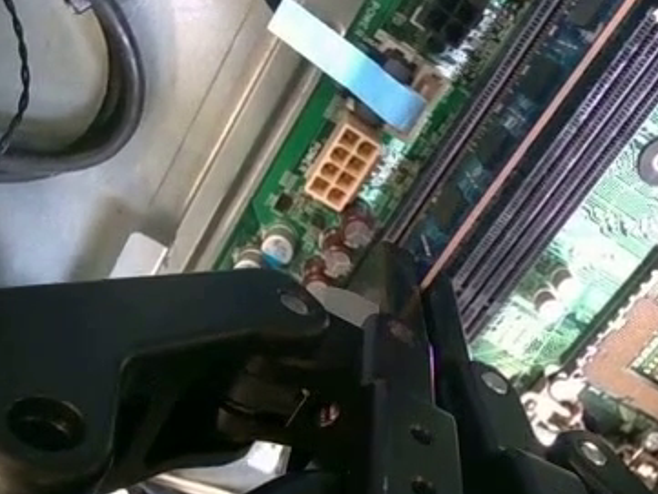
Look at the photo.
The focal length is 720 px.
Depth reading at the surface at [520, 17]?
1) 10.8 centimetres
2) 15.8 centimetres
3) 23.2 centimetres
2
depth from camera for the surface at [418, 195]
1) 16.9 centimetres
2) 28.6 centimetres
1
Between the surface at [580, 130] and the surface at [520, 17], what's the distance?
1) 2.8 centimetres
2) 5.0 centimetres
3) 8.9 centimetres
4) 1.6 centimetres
1
